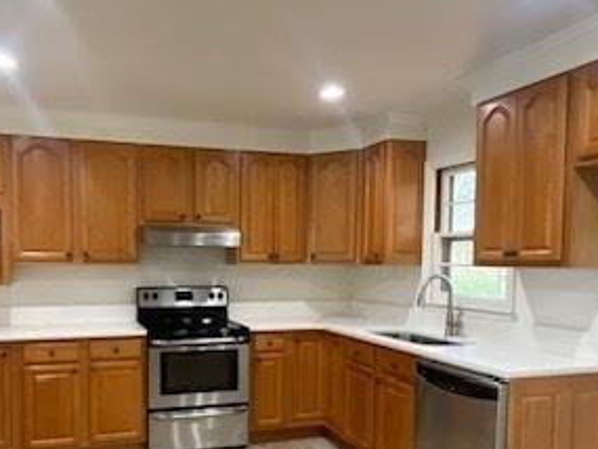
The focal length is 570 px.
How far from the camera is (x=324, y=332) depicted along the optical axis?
14.8 ft

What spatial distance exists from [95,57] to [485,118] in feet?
7.26

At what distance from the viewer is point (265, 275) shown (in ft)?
16.5

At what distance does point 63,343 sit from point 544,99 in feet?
10.6

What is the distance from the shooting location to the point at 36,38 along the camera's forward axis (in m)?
2.80

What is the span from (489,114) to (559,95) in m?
0.47

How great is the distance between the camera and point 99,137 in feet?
14.0

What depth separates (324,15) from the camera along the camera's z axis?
2729 millimetres

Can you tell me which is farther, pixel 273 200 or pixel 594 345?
pixel 273 200

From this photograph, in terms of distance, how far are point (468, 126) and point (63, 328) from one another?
3.23 metres

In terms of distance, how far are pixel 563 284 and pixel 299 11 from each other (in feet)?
6.67

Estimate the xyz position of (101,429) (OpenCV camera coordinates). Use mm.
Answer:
(-1417, 1465, 3784)

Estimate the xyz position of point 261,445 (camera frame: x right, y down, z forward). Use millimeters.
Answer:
(-311, 1735, 4271)

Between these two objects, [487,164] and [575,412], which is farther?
[487,164]

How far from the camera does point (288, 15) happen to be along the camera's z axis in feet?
8.85

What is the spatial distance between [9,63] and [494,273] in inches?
126

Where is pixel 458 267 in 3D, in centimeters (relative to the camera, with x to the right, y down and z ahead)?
(109, 34, 423)

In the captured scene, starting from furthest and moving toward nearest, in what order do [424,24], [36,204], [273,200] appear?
1. [273,200]
2. [36,204]
3. [424,24]

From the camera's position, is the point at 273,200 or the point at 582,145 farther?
the point at 273,200

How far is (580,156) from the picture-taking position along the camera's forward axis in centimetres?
296

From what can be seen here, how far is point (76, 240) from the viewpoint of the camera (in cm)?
414

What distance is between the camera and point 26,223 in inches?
158

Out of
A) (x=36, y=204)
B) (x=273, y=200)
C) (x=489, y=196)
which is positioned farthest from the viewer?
(x=273, y=200)
